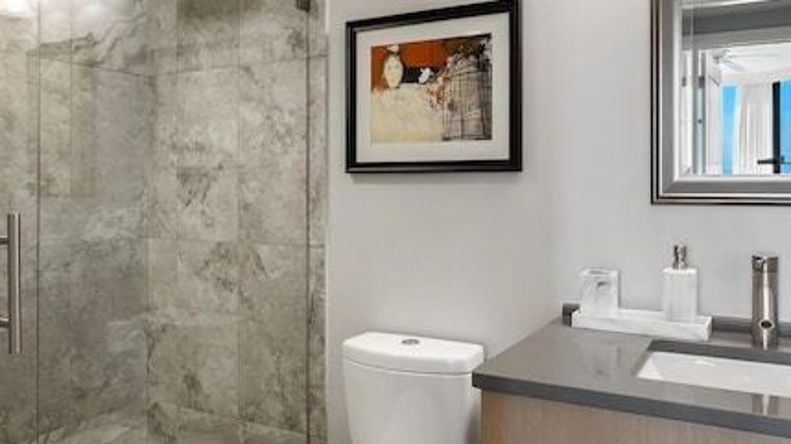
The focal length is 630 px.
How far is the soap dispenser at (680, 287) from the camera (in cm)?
150.2
